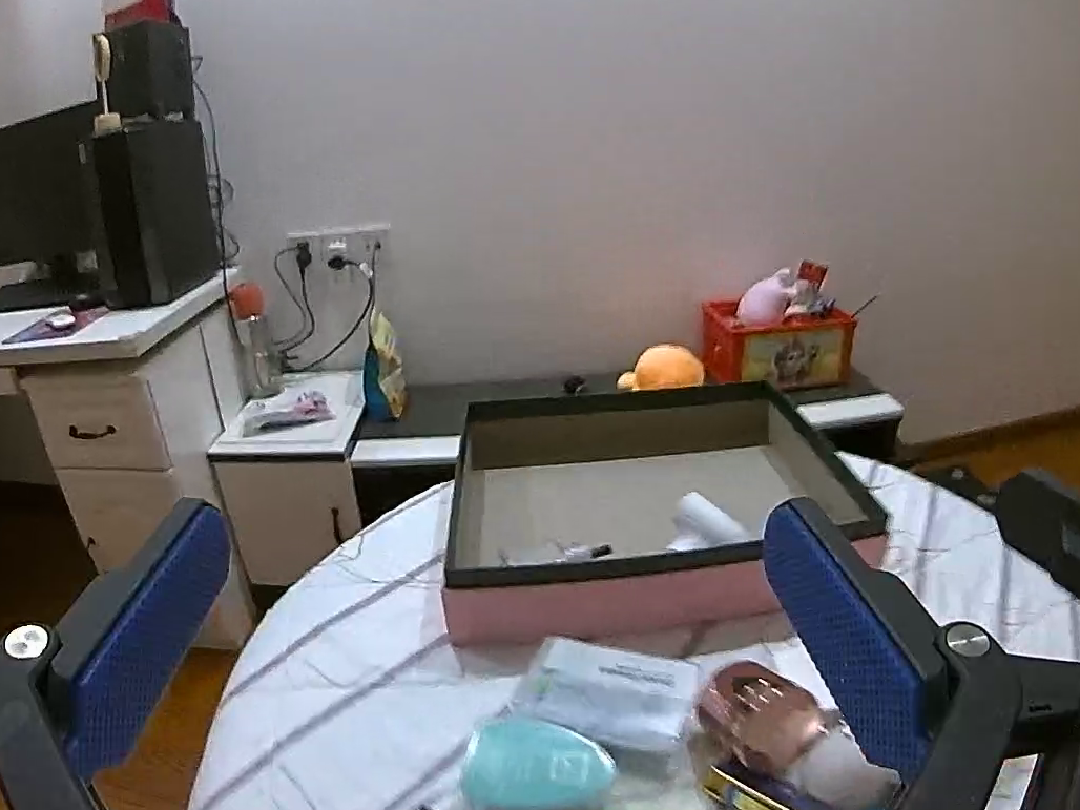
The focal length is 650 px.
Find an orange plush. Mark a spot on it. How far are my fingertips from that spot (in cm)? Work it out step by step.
Where the fingertips would meet: pixel (488, 484), depth: about 13.1 cm
Orange plush: pixel (660, 369), depth: about 125.7 cm
Forward = object depth - fingertip depth = 125.7 - 13.1 = 112.6 cm
Right of the fingertips: about 33.9 cm
Down from the fingertips: about 7.3 cm
Straight-line distance = sqrt(forward^2 + right^2 + down^2) = sqrt(112.6^2 + 33.9^2 + 7.3^2) = 117.8 cm
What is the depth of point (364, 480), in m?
1.228
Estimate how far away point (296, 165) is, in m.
1.423
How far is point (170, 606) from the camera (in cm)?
8.5
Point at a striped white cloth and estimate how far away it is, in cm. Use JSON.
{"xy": [339, 686], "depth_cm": 31.9}
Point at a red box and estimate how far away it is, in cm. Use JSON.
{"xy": [786, 345], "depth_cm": 131.4}
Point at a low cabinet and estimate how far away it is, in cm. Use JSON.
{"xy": [854, 408], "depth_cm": 121.5}
